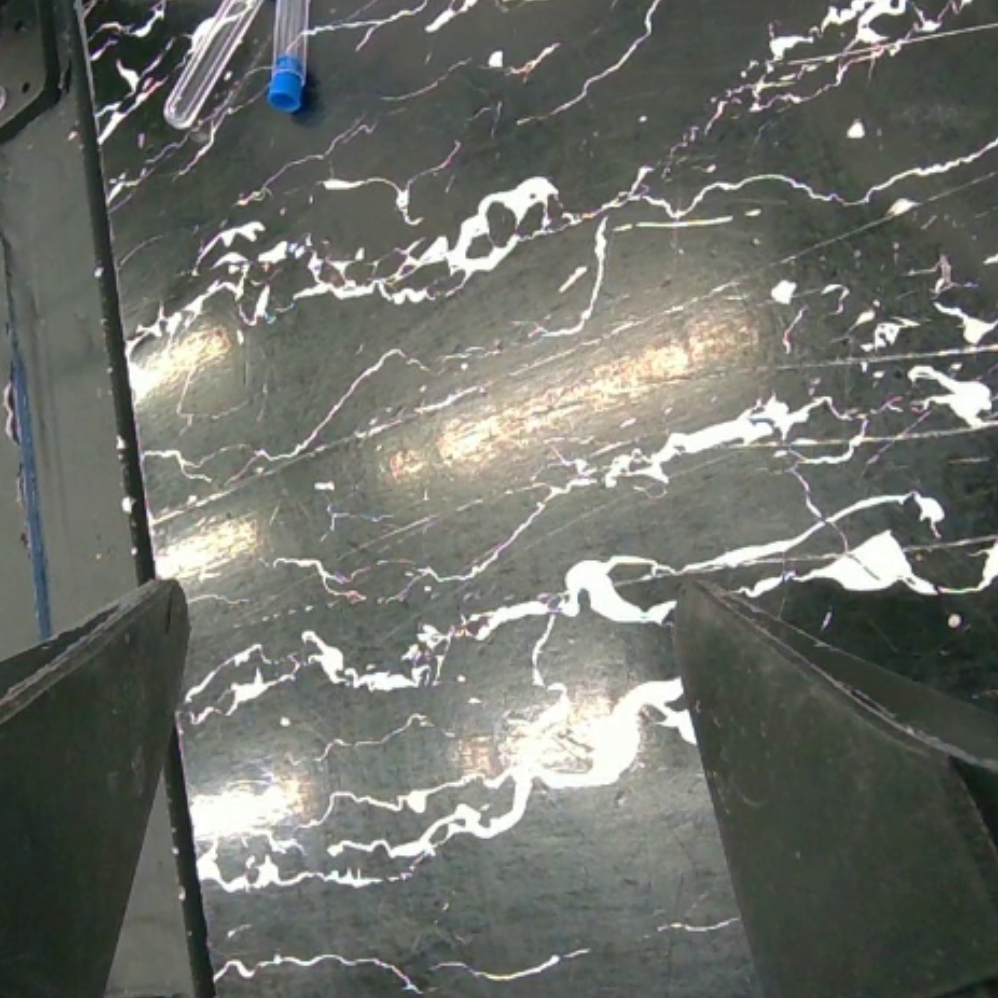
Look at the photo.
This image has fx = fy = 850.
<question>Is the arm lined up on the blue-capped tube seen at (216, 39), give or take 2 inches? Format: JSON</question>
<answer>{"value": false}</answer>
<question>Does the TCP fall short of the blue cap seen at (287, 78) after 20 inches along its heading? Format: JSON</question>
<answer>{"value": false}</answer>
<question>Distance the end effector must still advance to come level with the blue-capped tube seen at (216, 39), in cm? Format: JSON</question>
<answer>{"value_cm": 31.1}</answer>
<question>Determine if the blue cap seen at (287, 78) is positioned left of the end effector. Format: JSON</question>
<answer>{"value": true}</answer>
